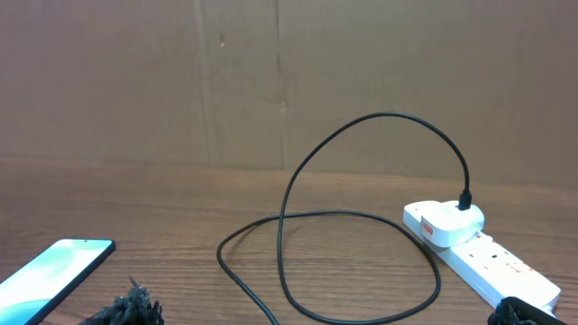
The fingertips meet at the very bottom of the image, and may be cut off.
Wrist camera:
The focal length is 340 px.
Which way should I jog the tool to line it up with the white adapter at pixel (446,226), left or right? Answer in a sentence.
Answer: Compared with the jaws, the white adapter at pixel (446,226) is off to the right.
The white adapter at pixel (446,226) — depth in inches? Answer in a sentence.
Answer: Relative to the camera, the white adapter at pixel (446,226) sits at a depth of 14.8 inches.
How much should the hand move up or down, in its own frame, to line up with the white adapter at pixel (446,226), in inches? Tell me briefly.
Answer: It's 4.9 inches down in the gripper's frame.
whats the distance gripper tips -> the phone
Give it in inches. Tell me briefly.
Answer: Distance from the fingertips to the phone: 15.8 inches.
